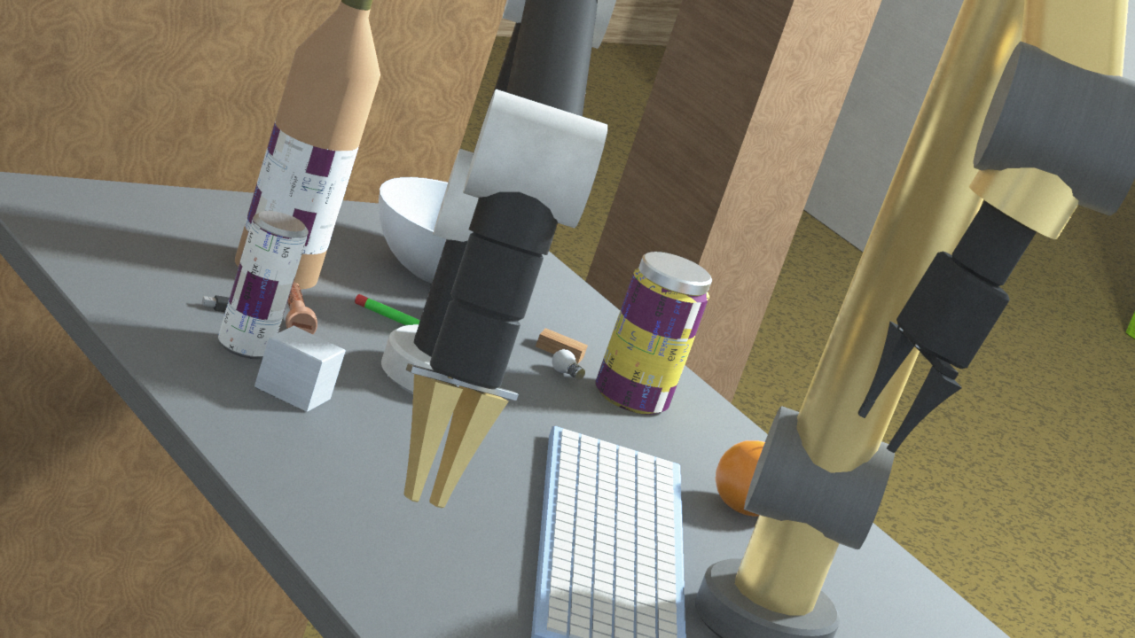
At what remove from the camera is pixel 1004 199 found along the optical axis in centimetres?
180.5

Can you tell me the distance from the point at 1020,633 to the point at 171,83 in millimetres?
1904

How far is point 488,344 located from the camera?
6.676ft

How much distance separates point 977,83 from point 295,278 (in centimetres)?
89.0

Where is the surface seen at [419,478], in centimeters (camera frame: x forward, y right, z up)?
(205.5, -11.8, -12.7)

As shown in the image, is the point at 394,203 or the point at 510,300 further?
the point at 394,203

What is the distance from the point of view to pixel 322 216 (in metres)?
2.61

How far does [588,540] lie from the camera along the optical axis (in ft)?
7.42

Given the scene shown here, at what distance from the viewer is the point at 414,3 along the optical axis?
3031 mm

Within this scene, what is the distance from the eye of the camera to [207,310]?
2.51 m

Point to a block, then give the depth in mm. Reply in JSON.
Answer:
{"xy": [299, 369], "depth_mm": 2355}

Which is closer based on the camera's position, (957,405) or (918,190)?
(918,190)

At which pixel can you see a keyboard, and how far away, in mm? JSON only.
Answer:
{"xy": [608, 543], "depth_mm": 2269}

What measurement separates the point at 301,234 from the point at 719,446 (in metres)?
0.50

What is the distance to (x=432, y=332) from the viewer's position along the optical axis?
2482 mm

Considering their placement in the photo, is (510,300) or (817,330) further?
(817,330)

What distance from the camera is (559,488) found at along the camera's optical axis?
2344 mm

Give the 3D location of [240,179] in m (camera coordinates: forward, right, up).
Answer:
(3.015, -0.382, 0.163)

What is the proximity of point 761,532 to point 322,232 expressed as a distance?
0.65 m
